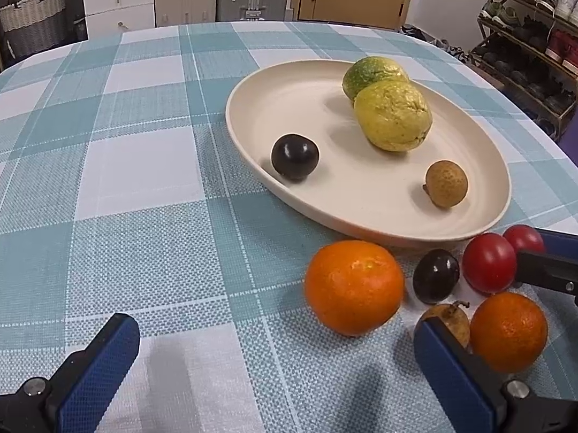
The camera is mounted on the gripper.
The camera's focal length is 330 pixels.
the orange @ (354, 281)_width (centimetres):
4
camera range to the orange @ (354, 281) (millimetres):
117
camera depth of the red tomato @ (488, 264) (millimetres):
139
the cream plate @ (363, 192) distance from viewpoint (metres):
0.19
